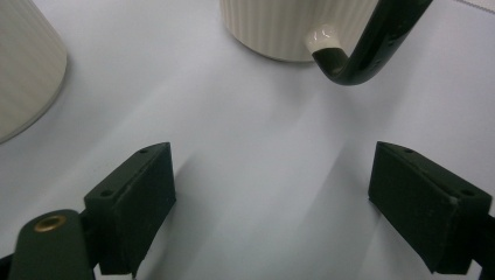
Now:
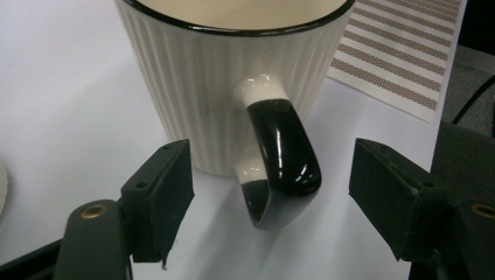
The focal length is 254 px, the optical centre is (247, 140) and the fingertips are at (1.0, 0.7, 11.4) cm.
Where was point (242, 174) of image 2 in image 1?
[313, 41]
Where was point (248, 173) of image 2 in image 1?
[319, 39]
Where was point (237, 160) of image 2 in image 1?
[308, 29]
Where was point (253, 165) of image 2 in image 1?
[325, 31]
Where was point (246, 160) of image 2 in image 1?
[318, 27]
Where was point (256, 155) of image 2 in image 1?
[330, 19]
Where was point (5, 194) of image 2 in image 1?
[63, 72]
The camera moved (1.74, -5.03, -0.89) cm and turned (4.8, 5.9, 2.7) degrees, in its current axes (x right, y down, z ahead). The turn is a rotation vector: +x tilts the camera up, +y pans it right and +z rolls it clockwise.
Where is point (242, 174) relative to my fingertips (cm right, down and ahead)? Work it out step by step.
Same point in image 1: (313, 41)
Lens distortion: small
Corrected for the turn = (313, 41) rotated by (-4.8, -5.9, -2.7) degrees = (280, 64)
Shift in y = 64 - 174 = -110 px
Pixels from centre = 64 - 140 = -76 px
Depth = (focal length * move down - pixels from centre * move ahead) / shift = (254 * (-5.03) - (-76) * (-0.89)) / (-110) = (-1277.62 - 67.64) / (-110) = -1345.26 / (-110) = 12.2 cm
Right of the camera = (x - centre x) * depth / focal length = (242 - 247) * 12.2 / 254 = -0.2 cm
Down from the camera = (y - centre y) * depth / focal length = (174 - 140) * 12.2 / 254 = 1.6 cm
Offset = (right, down, depth) - fingertips = (-0.2, 1.6, 12.2) - (1.0, 0.7, 11.4) = (-1.2, 0.9, 0.8) cm
Would the fingertips close on that exact spot? maybe
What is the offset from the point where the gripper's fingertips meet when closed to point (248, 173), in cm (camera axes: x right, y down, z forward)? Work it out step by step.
Same point in image 1: (319, 39)
Lens distortion: small
Corrected for the turn = (319, 39) rotated by (-4.8, -5.9, -2.7) degrees = (286, 62)
Shift in y = 62 - 173 = -111 px
Pixels from centre = 62 - 140 = -78 px
Depth = (focal length * move down - pixels from centre * move ahead) / shift = (254 * (-5.03) - (-78) * (-0.89)) / (-111) = (-1277.62 - 69.42) / (-111) = -1347.04 / (-111) = 12.1 cm
Right of the camera = (x - centre x) * depth / focal length = (248 - 247) * 12.1 / 254 = 0.0 cm
Down from the camera = (y - centre y) * depth / focal length = (173 - 140) * 12.1 / 254 = 1.6 cm
Offset = (right, down, depth) - fingertips = (0.0, 1.6, 12.1) - (1.0, 0.7, 11.4) = (-1.0, 0.9, 0.7) cm
Would the fingertips close on that exact spot? maybe
